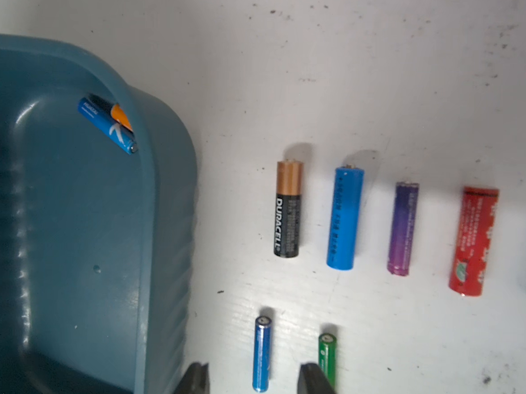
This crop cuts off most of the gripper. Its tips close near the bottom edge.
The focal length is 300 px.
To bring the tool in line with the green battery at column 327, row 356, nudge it right.
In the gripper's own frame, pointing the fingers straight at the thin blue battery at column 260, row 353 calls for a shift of 1 centimetre right and 6 centimetres down.
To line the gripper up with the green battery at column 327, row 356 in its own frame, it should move 5 centimetres right and 6 centimetres down.
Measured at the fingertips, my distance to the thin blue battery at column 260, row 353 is 9 centimetres.
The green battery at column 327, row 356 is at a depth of 17 centimetres.
